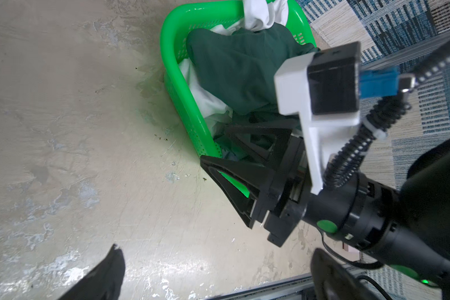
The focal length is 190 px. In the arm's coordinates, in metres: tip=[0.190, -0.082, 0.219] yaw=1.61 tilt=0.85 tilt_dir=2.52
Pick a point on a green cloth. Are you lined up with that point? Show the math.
Green cloth: pixel (238, 61)
Spot straight below the gripper: (129, 211)
Gap right in the image: about 0.105 m
Gap up in the image: about 0.190 m
Image right, in the arm's axes = (cos(yaw), sin(yaw)) = (cos(1.61), sin(1.61)) = (-0.039, 0.999)
Image up, in the arm's axes = (-sin(yaw), cos(yaw)) = (-0.999, -0.039)
Move = gap right * image right + gap up * image up = 0.105 * (-0.039, 0.999) + 0.190 * (-0.999, -0.039) = (-0.194, 0.097) m
New position = tip + move = (0.190, -0.082) + (-0.194, 0.097) = (-0.004, 0.015) m
Distance to move = sqrt((-0.194)^2 + 0.097^2) = 0.217 m
Lined up (within 0.02 m)? 0.217 >= 0.02, so no
